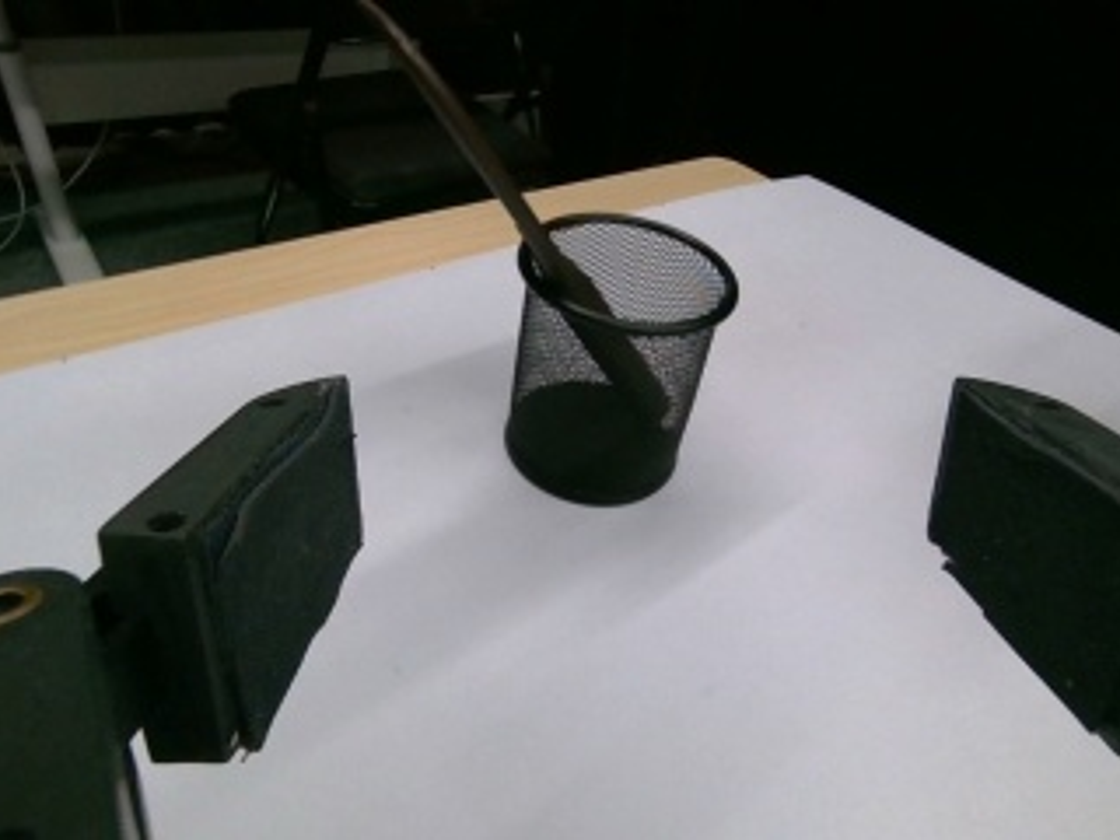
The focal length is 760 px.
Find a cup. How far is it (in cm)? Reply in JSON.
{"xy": [596, 425], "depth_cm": 31.1}
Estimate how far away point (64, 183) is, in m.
1.622
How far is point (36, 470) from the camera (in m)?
0.304
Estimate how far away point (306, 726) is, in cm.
24.5
